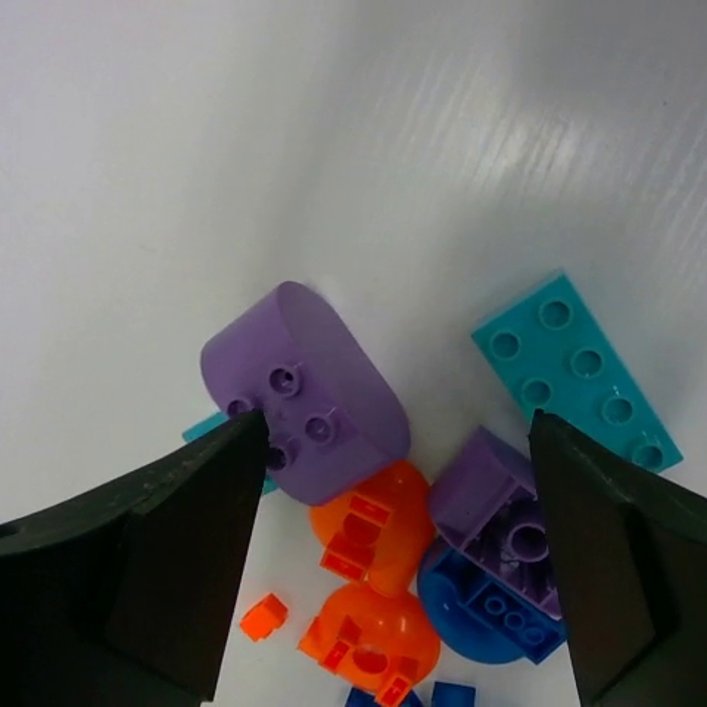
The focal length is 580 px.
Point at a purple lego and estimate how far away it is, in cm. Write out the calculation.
Position in the image: (287, 360)
Edge pixels: (243, 314), (366, 478)
Apparent size = sqrt((366 - 243)**2 + (478 - 314)**2) = 205 px
Real size ~ 5.8 cm
Distance = focal length * real size / apparent size = 580 * 5.8 / 205 = 16.4 cm
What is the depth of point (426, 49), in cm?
16.4
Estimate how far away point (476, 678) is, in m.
0.212
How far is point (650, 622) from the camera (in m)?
0.072
